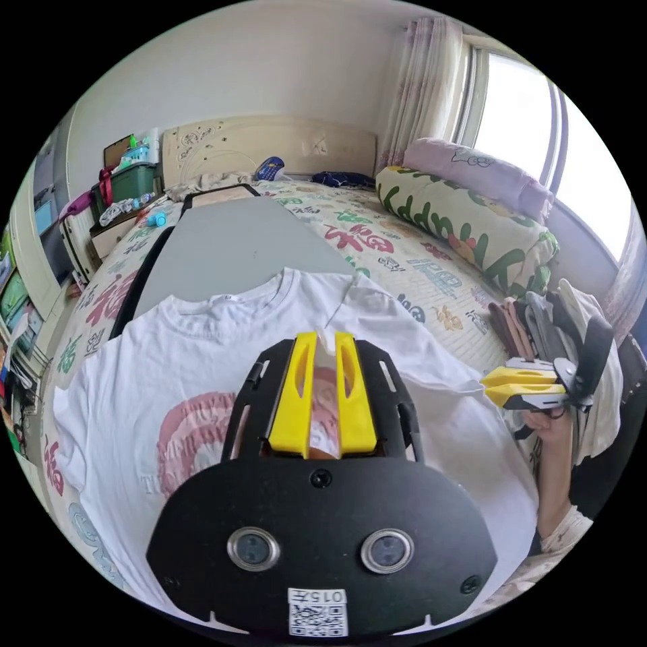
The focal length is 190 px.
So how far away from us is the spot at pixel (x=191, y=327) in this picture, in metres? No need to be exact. 0.34 metres
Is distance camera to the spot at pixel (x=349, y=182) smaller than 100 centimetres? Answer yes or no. no
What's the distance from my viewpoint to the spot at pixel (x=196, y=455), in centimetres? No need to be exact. 21 centimetres
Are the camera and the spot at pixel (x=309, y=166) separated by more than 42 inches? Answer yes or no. yes
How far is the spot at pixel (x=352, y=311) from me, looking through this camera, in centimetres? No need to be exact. 42 centimetres
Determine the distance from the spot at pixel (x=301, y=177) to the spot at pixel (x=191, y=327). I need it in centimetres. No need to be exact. 233 centimetres
